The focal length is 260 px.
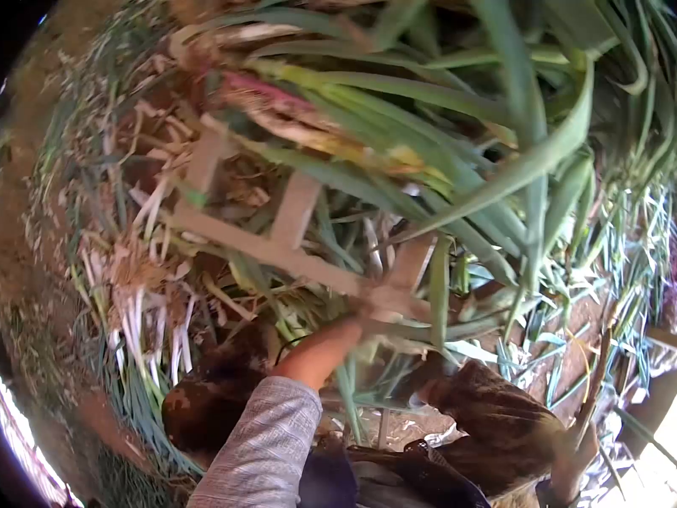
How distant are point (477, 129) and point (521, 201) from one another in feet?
0.297

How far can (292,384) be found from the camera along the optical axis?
284 millimetres

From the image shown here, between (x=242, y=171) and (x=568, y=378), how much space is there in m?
1.341

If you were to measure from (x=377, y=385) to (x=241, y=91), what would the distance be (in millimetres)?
759

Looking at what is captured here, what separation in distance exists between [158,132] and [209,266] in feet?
1.609

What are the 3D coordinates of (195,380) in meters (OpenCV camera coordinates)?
(-0.204, 0.174, 0.293)

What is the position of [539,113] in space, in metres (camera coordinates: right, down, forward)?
(0.149, -0.110, 0.130)

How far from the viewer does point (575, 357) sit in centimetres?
61.9

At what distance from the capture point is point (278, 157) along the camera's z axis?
32.7 centimetres

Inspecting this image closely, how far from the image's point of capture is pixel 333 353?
389mm

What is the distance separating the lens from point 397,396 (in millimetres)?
657

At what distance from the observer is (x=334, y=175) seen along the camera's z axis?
1.034ft

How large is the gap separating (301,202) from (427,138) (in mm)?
175

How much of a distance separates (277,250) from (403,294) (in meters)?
0.178

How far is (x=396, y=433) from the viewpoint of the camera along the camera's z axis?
2.327 feet

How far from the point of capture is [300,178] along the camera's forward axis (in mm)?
326

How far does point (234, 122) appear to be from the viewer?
33.4 centimetres

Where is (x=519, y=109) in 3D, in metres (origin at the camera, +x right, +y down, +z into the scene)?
(0.128, -0.107, 0.132)
